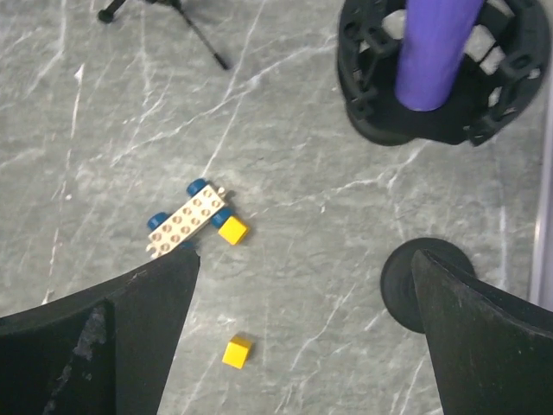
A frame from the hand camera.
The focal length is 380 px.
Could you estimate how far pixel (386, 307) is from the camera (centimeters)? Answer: Close to 44.7 cm.
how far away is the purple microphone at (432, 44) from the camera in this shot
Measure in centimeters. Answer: The depth is 16.7 cm.
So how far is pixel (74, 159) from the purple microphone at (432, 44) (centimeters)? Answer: My estimate is 48.3 cm.
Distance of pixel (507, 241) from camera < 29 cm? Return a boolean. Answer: false
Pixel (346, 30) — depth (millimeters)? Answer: It's about 179 mm away.
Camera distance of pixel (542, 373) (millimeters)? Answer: Somewhere near 57 mm.
